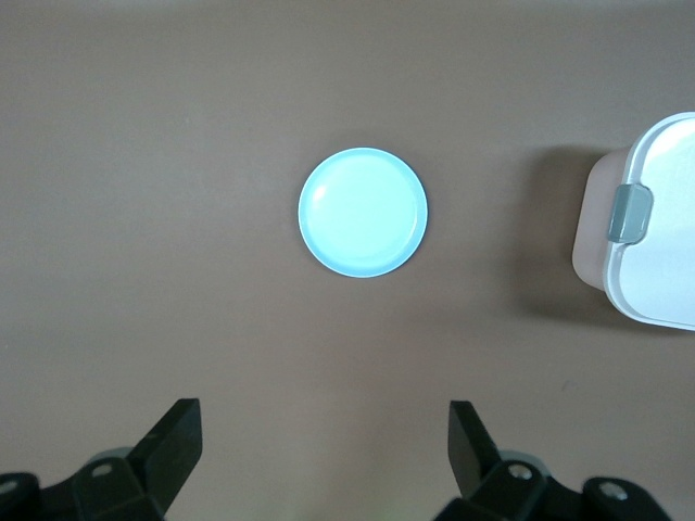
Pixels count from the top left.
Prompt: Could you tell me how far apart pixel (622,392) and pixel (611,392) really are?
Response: 1.7 centimetres

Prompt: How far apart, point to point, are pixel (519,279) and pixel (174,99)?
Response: 57.4 centimetres

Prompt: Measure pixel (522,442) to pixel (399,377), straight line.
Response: 22.5 centimetres

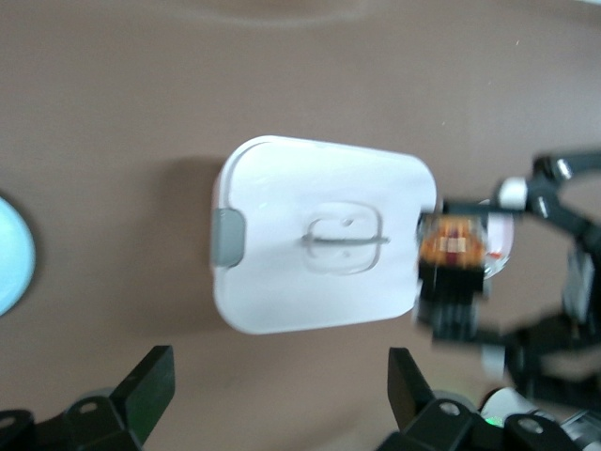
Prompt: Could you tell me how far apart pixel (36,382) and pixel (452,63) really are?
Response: 88.6 centimetres

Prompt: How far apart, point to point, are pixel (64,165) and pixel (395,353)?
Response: 48.1 centimetres

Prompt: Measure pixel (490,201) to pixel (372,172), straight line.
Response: 18.5 centimetres

